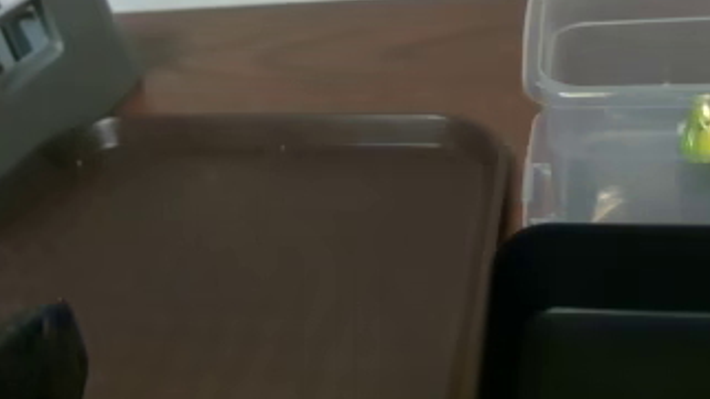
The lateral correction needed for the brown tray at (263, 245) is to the left.
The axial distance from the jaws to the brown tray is 9.1in.
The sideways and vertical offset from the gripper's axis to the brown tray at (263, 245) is 3.3in to the left and 5.9in down.
